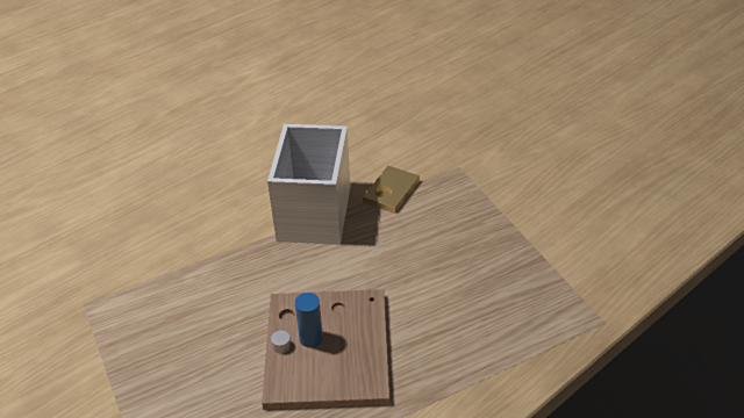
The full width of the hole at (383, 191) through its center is 1.9 centimeters.
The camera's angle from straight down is 47 deg.
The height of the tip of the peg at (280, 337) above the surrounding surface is 1.2 centimeters.
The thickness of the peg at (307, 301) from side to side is 2.2 centimeters.
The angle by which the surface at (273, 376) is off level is 0 deg.
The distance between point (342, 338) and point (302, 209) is 14.8 centimeters.
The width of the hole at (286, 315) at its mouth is 1.5 centimeters.
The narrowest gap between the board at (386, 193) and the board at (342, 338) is 12.0 centimeters.
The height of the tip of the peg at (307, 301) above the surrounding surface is 5.2 centimeters.
